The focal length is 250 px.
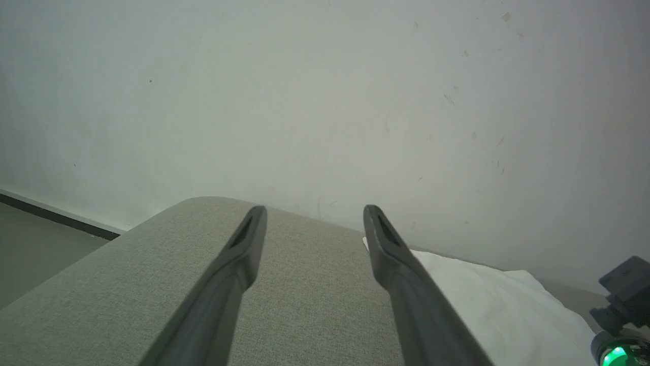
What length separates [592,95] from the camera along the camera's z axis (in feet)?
1.705

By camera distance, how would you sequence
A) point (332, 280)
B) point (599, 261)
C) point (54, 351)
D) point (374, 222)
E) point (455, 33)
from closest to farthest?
point (374, 222), point (54, 351), point (332, 280), point (455, 33), point (599, 261)

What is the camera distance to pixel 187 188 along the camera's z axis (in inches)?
30.38

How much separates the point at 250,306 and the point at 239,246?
0.858 ft

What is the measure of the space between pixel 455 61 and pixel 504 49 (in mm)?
102

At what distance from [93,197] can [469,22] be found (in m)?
1.220

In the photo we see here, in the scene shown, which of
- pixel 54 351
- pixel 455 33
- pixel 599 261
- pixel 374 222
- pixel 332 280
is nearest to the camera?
pixel 374 222

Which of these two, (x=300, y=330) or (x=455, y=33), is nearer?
(x=300, y=330)

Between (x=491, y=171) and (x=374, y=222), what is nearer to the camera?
(x=374, y=222)

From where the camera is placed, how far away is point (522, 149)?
57.6 centimetres

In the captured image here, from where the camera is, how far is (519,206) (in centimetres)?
61.7

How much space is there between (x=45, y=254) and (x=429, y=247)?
3.905ft

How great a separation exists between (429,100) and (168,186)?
2.572ft

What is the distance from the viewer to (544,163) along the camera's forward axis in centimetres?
57.8

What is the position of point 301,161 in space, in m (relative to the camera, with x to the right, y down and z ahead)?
(-0.056, -0.041, 0.679)

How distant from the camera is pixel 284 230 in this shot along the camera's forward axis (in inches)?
19.15

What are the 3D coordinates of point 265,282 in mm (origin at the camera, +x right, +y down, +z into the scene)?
(-76, 143, 340)

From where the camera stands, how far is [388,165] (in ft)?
2.105

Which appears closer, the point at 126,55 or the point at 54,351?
the point at 54,351

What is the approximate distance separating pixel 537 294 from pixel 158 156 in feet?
3.196

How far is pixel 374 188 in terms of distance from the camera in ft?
2.189

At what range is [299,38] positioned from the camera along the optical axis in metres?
0.587

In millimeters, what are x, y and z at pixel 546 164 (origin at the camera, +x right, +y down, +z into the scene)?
(531, -30, 577)
